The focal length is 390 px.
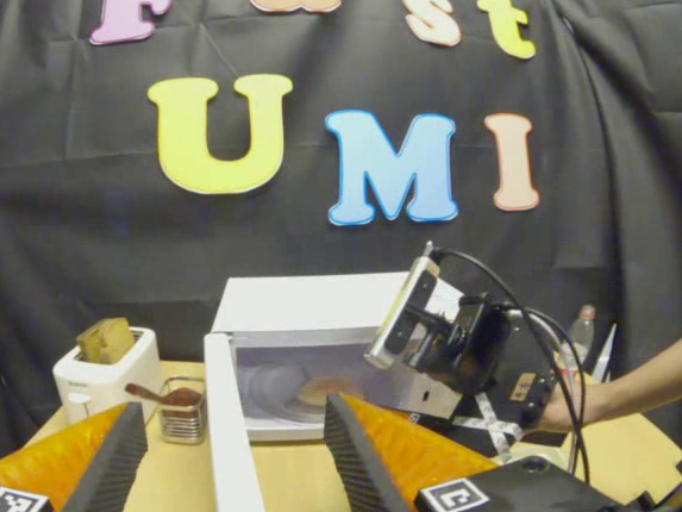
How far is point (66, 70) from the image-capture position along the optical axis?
66.1 centimetres

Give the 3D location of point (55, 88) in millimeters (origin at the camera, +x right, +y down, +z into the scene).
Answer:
(-678, -486, 658)

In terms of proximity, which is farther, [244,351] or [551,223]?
[551,223]

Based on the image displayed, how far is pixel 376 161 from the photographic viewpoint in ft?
2.964

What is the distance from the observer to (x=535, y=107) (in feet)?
3.293

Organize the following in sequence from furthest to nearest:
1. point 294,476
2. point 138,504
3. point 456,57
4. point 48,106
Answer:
point 456,57, point 48,106, point 294,476, point 138,504

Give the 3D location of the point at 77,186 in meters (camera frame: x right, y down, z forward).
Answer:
(-0.603, -0.187, 0.715)

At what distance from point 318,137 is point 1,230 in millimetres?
841

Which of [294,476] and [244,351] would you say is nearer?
[294,476]

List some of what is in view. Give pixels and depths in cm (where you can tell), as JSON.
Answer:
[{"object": "white toaster", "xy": [105, 370], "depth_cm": 49.7}, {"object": "white box-shaped microwave oven", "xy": [301, 347]}]

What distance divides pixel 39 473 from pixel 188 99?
0.896 m

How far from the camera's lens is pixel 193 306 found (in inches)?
33.15

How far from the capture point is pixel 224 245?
2.765ft

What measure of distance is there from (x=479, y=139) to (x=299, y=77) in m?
0.518

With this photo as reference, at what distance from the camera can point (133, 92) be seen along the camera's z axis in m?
0.728

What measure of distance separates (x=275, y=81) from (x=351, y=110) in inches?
7.93

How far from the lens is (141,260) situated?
2.590ft

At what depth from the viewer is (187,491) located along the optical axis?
0.448 meters
